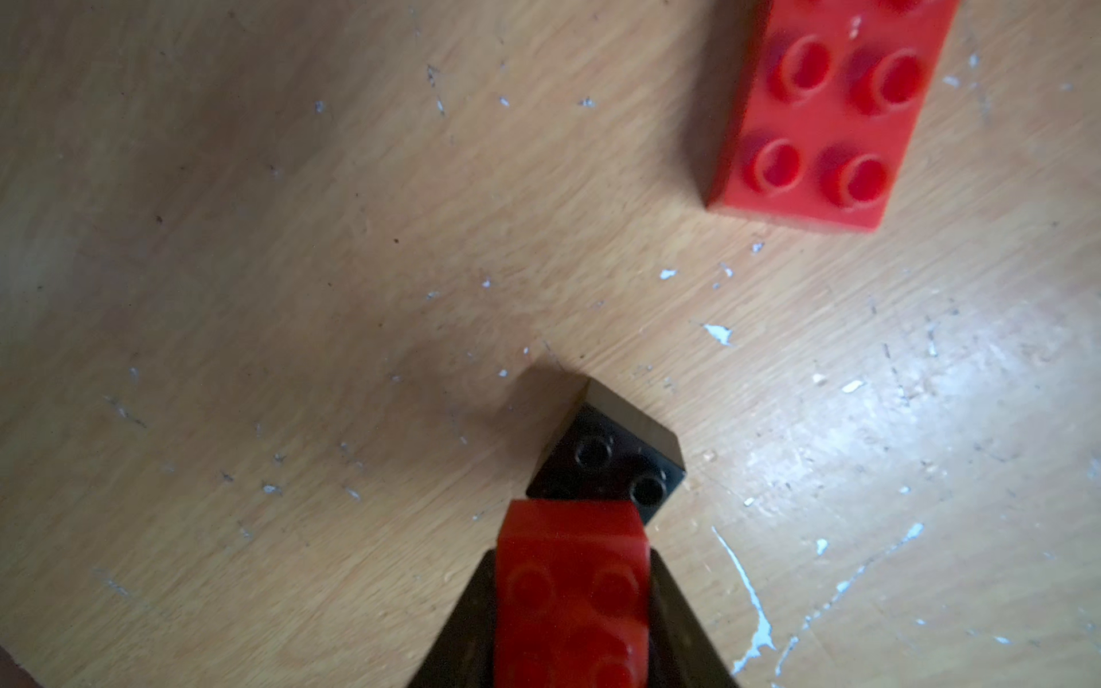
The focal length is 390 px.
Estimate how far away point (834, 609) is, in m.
0.12
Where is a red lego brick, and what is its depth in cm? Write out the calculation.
Position in the image: (571, 548)
Edges: (496, 593), (648, 594)
Span in pixels = sqrt((648 - 496)^2 + (594 - 593)^2) = 152 px
True span ≈ 3.1 cm
Distance from the camera = focal length * true span / span in pixels = 390 * 3.1 / 152 = 8.0 cm
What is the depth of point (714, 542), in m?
0.12
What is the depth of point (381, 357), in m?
0.12
